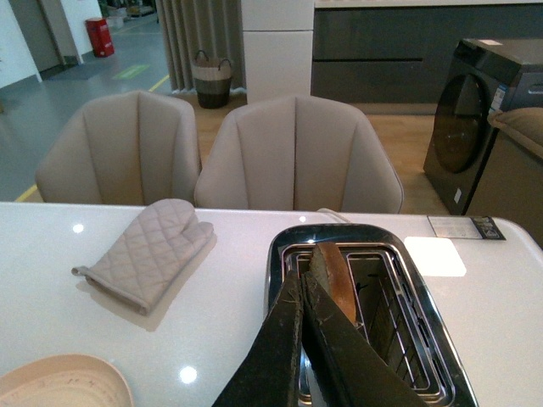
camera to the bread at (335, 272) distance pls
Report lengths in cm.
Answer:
About 28.0 cm.
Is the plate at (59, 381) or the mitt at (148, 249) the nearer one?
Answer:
That's the plate.
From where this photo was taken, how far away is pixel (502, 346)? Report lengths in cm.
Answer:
Estimated at 48.2 cm.
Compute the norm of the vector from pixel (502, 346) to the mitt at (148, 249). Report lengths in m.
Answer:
0.579 m
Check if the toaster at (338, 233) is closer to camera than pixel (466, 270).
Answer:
Yep
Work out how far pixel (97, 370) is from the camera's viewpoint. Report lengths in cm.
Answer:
About 42.6 cm.
